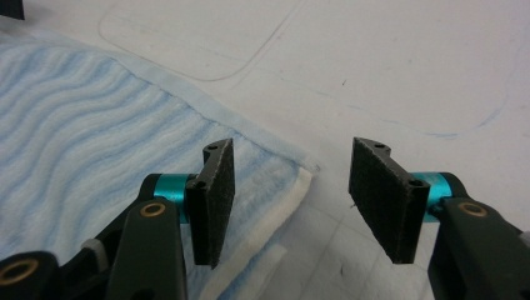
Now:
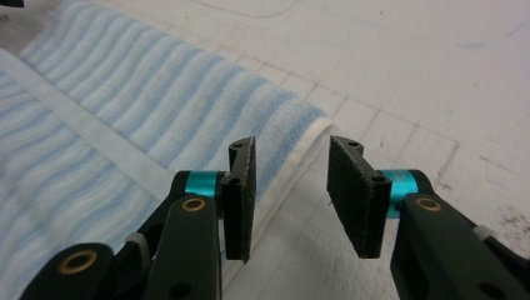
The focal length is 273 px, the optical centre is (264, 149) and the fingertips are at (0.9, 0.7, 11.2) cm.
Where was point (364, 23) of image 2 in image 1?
[325, 96]
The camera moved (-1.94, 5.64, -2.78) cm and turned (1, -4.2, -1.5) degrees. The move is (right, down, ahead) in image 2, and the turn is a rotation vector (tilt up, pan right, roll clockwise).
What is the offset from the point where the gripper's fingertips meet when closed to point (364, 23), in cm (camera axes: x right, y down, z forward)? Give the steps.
Same point in image 1: (325, 96)
Lens distortion: small
Corrected for the turn = (325, 96) rotated by (-1, 4.2, 1.5) degrees = (348, 102)
Parallax in y = 102 − 23 = 79 px
Pixels from centre = 102 − 149 = -47 px
Depth = (focal length × move down − pixels from centre × move ahead) ÷ parallax = (273 × 5.64 − (-47) × (-2.78)) ÷ 79 = (1539.72 − 130.66) ÷ 79 = 1409.06 ÷ 79 = 17.8 cm
Right of the camera = (x − centre x) × depth ÷ focal length = (364 − 264) × 17.8 ÷ 273 = 6.5 cm
Down from the camera = (y − centre y) × depth ÷ focal length = (23 − 149) × 17.8 ÷ 273 = -8.2 cm
From the fingertips = (right, down, depth) − fingertips = (6.5, -8.2, 17.8) − (0.9, 0.7, 11.2) = (5.6, -8.9, 6.6) cm
Between the fingers? no
